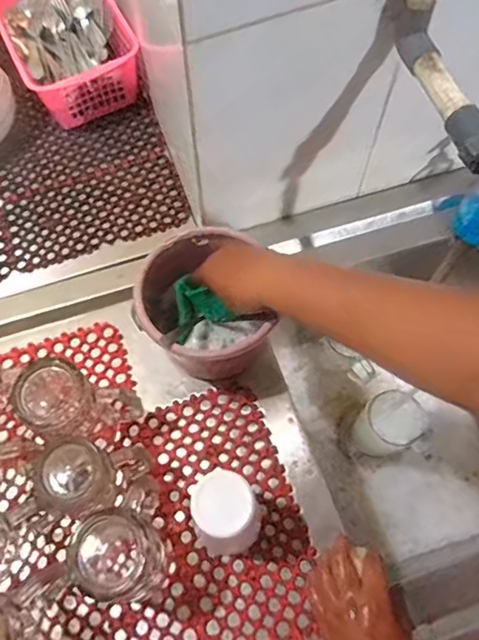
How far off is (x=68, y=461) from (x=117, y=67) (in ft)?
2.068

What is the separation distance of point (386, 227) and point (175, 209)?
0.333 meters

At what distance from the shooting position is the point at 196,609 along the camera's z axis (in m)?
0.585

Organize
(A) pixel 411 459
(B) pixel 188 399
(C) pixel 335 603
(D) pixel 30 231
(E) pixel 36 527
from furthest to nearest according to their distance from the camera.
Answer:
(A) pixel 411 459
(D) pixel 30 231
(B) pixel 188 399
(E) pixel 36 527
(C) pixel 335 603

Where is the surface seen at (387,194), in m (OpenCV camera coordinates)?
(0.233, -0.201, 0.843)

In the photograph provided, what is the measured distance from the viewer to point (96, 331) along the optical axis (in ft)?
2.383

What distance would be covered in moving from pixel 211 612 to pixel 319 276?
393 millimetres

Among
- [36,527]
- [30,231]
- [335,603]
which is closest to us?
[335,603]

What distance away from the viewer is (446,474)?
0.952 metres

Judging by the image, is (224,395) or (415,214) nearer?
(224,395)

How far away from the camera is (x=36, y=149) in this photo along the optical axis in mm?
874

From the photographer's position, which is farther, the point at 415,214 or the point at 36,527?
the point at 415,214

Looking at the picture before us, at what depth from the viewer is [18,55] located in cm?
82.4

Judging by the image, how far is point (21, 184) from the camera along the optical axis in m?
0.840

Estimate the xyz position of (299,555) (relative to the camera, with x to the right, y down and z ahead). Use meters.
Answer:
(0.068, 0.272, 0.612)

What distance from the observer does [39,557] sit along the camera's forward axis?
0.590m

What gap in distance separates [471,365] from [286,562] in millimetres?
350

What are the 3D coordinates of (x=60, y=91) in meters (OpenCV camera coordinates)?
(-0.294, -0.374, 0.823)

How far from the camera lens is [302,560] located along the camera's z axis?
609 mm

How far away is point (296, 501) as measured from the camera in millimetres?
638

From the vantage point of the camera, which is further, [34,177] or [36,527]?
[34,177]

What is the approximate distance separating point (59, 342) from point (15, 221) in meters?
0.234

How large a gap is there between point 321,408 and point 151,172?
0.527m
